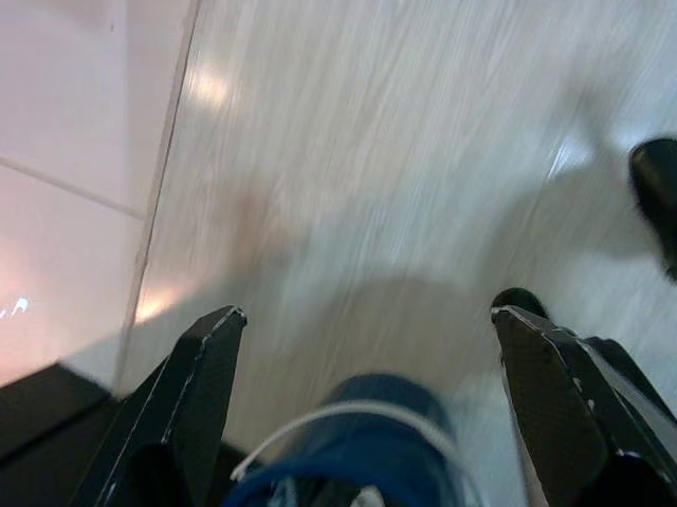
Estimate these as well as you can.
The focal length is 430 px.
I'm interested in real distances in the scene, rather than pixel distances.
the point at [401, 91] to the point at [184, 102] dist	354 mm.
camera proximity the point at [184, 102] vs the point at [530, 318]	The point at [530, 318].
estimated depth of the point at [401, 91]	611 mm.
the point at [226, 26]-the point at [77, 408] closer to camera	The point at [226, 26].
